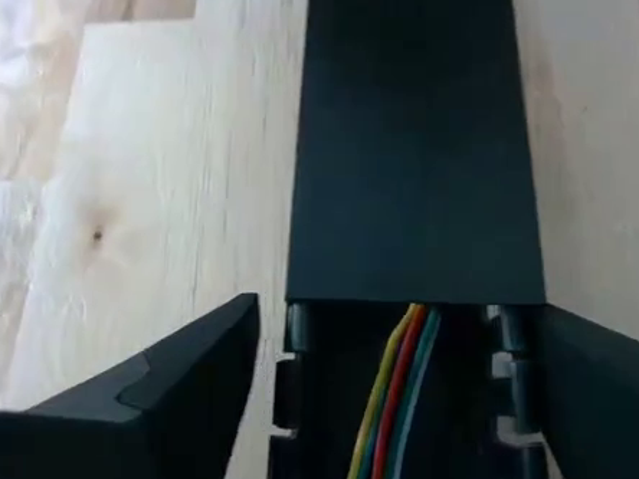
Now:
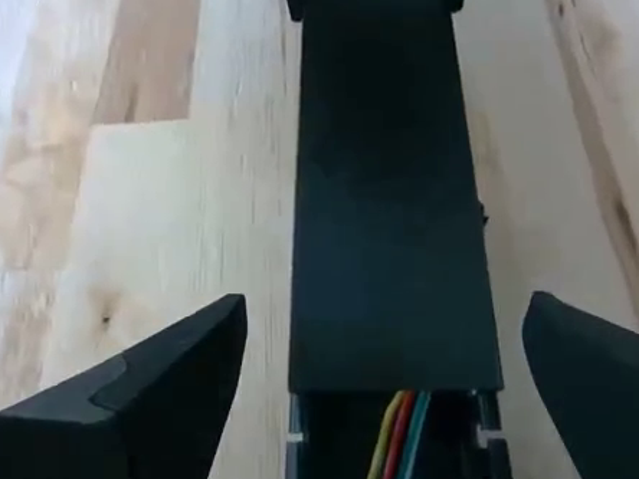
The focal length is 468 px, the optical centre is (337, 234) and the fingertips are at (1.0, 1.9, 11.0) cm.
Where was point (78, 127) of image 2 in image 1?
[70, 25]
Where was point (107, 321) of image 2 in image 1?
[99, 238]
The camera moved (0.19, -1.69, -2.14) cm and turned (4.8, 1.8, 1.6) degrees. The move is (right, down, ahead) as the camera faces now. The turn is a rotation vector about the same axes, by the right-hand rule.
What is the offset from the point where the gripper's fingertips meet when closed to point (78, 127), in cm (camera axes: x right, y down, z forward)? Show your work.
In image 1: (70, 25)
Lens distortion: small
Without the rotation = (70, 25) rotated by (-4.8, -1.8, -1.6) degrees = (54, 75)
Parallax in y = 75 - 127 = -52 px
Pixels from centre = 75 - 234 = -159 px
Depth = (focal length × move down - pixels from centre × move ahead) / parallax = (468 × (-1.69) - (-159) × (-2.14)) / (-52) = (-790.92 - 340.26) / (-52) = -1131.18 / (-52) = 21.8 cm
Right of the camera ≈ -12.3 cm
Down from the camera ≈ -5.0 cm
From the fingertips = (right, down, depth) - fingertips = (-12.3, -5.0, 21.8) - (1.0, 1.9, 11.0) = (-13.3, -6.9, 10.8) cm
Would the fingertips close on that exact spot? no
